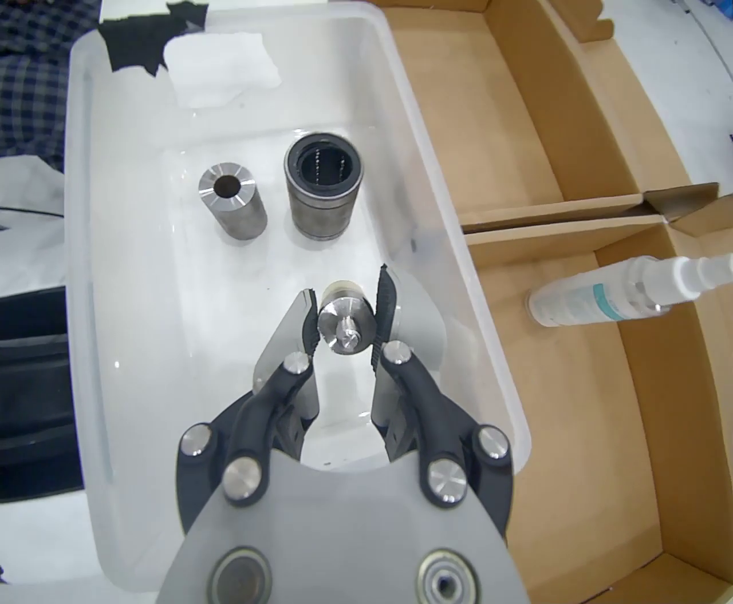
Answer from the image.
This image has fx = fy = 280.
Which of pixel 583,531 and pixel 407,321 is at the front, depth-wise? pixel 407,321
Out of pixel 332,238 and pixel 524,242, which one is the farther away? pixel 332,238
Pixel 360,52: how much farther than pixel 444,251 in cm? around 4.0 centimeters
Let me know the depth of pixel 337,15. Answer in cm. around 17.1 centimeters
Let me check the distance from pixel 407,321 to pixel 583,531. Answer in cm. around 29.7 centimeters
Kindly provide the distance between pixel 524,242 and pixel 337,15. Answer in cm. around 20.4 centimeters
